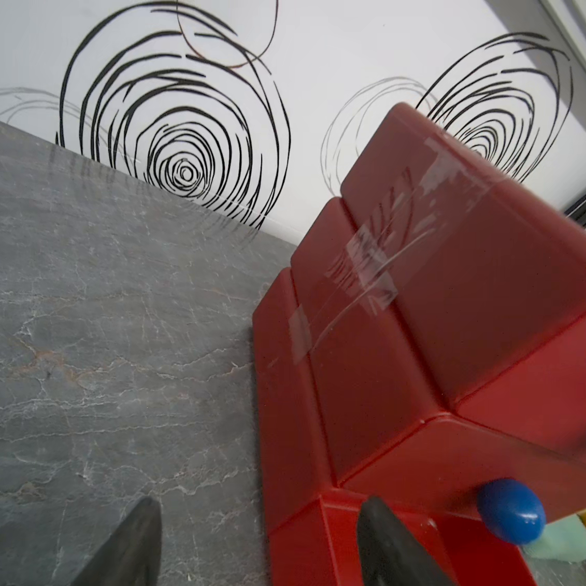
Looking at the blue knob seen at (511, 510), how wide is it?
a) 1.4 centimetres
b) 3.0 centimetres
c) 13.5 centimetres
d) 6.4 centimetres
b
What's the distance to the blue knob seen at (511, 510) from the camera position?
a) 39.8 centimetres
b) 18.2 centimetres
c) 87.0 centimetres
b
